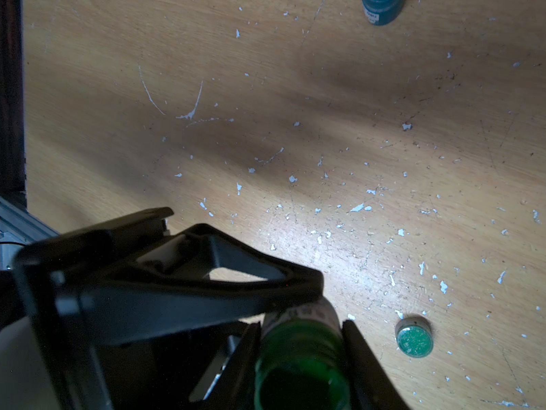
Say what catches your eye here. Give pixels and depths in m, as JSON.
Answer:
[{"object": "paint jar", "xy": [303, 311], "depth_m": 0.084}, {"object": "lid", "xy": [414, 337], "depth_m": 0.211}]

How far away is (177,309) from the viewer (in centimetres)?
8.4

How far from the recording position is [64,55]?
35.2cm

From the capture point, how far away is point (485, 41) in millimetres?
159

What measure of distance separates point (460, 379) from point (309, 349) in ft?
0.821

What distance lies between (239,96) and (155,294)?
218 mm

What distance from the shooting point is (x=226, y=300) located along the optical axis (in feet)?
0.277

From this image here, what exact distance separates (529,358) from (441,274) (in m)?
0.099

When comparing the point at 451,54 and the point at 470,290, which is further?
the point at 470,290

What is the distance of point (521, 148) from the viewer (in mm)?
161

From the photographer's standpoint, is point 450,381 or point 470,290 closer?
point 470,290

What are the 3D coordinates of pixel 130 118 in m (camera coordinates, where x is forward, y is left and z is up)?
(0.323, 0.186, 0.107)

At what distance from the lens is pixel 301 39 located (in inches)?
8.49

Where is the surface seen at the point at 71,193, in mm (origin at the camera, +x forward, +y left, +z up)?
(402, 320, 17)

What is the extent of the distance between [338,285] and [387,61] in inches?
8.14

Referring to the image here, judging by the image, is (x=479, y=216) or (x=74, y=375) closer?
(x=74, y=375)

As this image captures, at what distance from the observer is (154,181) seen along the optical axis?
1.064 ft

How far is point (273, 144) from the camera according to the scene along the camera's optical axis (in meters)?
0.246
